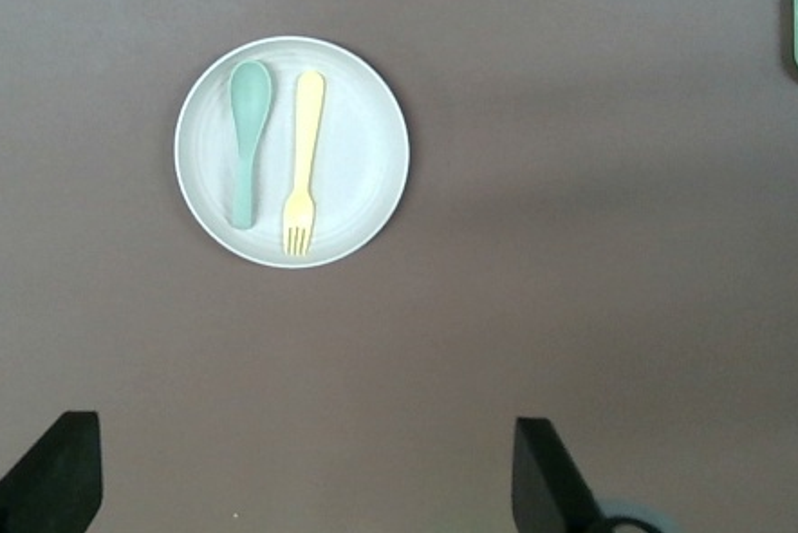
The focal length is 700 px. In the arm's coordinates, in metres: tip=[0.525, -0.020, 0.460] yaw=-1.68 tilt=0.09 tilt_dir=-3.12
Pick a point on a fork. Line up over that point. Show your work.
Fork: pixel (304, 159)
Spot straight below the gripper: (333, 172)
Offset right in the picture ~ -0.025 m
Offset up in the picture ~ 0.012 m
Picture right, in the arm's axes = (cos(yaw), sin(yaw)) = (cos(-1.68), sin(-1.68)) = (-0.109, -0.994)
Picture up, in the arm's axes = (-sin(yaw), cos(yaw)) = (0.994, -0.109)
Move = offset right * picture right + offset up * picture up = -0.025 * (-0.109, -0.994) + 0.012 * (0.994, -0.109) = (0.015, 0.024) m
Goal = tip + move = (0.525, -0.020) + (0.015, 0.024) = (0.540, 0.004) m
Length of the move = sqrt(0.015**2 + 0.024**2) = 0.028 m
Lined up already (within 0.02 m)? 0.028 >= 0.02, so no
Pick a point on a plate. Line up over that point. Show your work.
Plate: pixel (365, 141)
Spot straight below the gripper: (333, 172)
Offset right in the picture ~ 0.027 m
Offset up in the picture ~ 0.026 m
Picture right, in the arm's axes = (cos(yaw), sin(yaw)) = (cos(-1.68), sin(-1.68)) = (-0.109, -0.994)
Picture up, in the arm's axes = (-sin(yaw), cos(yaw)) = (0.994, -0.109)
Move = offset right * picture right + offset up * picture up = 0.027 * (-0.109, -0.994) + 0.026 * (0.994, -0.109) = (0.023, -0.030) m
Goal = tip + move = (0.525, -0.020) + (0.023, -0.030) = (0.548, -0.050) m
Length of the move = sqrt(0.023**2 + (-0.030)**2) = 0.038 m
Lined up already (within 0.02 m)? 0.038 >= 0.02, so no
